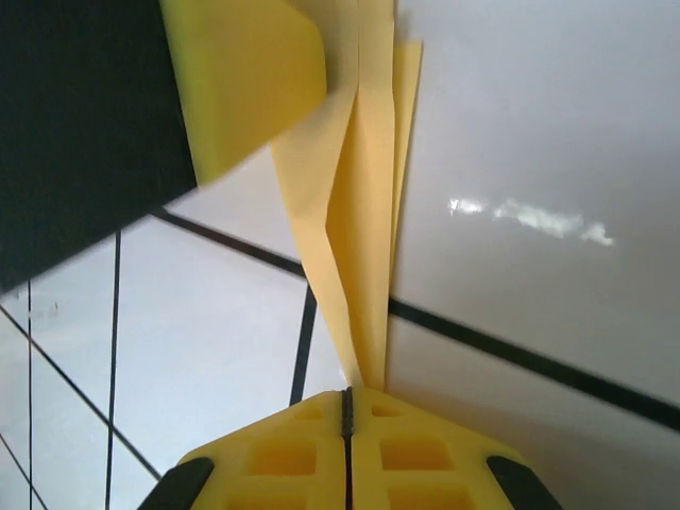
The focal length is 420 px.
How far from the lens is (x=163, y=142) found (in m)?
0.061

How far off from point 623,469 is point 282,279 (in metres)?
0.079

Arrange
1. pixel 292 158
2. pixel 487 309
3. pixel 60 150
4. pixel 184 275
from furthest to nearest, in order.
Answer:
pixel 184 275, pixel 292 158, pixel 487 309, pixel 60 150

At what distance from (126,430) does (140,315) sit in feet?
0.180

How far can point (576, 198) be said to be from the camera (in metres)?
0.067

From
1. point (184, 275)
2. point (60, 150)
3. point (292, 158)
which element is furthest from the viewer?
point (184, 275)

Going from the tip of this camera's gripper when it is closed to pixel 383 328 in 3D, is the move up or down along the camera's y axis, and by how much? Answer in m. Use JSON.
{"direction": "up", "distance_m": 0.020}

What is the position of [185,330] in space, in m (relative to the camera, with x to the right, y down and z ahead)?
(-0.052, 0.024, 0.140)

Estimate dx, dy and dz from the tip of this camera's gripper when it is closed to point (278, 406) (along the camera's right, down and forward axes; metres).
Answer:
(-0.019, 0.006, 0.022)

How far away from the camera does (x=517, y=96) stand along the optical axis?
71 mm

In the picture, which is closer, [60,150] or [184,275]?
[60,150]

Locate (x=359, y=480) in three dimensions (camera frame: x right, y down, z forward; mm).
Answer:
(3, 31, 58)

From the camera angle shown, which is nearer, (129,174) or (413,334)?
(129,174)

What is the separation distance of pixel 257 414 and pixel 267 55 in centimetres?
9.5

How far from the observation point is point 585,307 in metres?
0.068

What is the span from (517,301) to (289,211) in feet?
0.182

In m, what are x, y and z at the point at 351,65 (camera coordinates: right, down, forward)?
(0.002, -0.041, 0.088)

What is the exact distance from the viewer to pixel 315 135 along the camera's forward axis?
0.312 feet

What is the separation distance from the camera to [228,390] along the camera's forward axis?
0.128 m

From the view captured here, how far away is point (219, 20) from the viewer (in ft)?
0.201

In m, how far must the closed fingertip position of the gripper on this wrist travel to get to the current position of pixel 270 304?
0.037

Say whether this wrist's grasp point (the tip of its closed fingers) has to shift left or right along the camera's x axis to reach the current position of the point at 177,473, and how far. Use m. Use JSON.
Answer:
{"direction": "left", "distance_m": 0.026}

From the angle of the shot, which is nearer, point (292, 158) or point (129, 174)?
point (129, 174)

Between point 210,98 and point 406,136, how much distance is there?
3.9 centimetres

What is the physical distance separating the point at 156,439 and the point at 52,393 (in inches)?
4.27

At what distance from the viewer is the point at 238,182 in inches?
4.60

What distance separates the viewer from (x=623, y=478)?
6.7 cm
